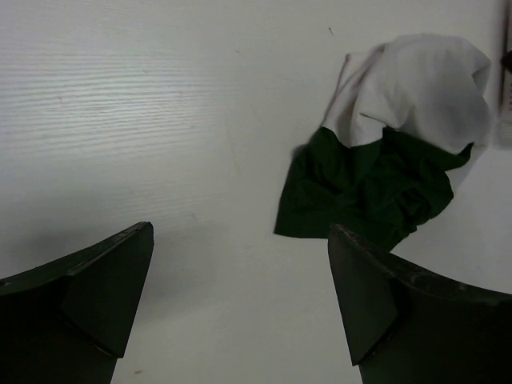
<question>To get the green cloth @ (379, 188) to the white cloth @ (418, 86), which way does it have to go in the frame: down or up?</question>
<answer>up</answer>
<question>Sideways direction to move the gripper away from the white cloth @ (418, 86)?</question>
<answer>left</answer>
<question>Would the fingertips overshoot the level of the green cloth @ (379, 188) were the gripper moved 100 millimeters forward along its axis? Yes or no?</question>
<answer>No.</answer>
